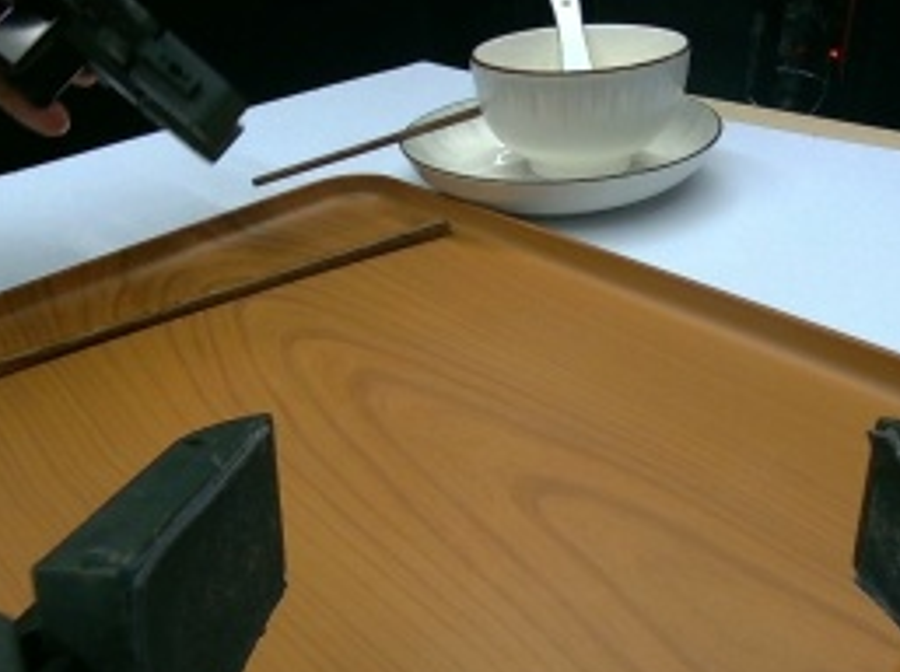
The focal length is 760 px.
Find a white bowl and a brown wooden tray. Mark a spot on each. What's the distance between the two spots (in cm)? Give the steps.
White bowl: at (572, 120), depth ≈ 38.3 cm
Brown wooden tray: at (579, 645), depth ≈ 18.2 cm
Offset in the image plane ≈ 20.3 cm
Depth offset = 38.3 - 18.2 = 20.1 cm
Distance = √(offset in the image plane² + depth offset²) = √(20.3² + 20.1²) = 28.6 cm
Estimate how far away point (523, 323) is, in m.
0.312
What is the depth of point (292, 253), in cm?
38.5
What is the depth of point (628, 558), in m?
0.203
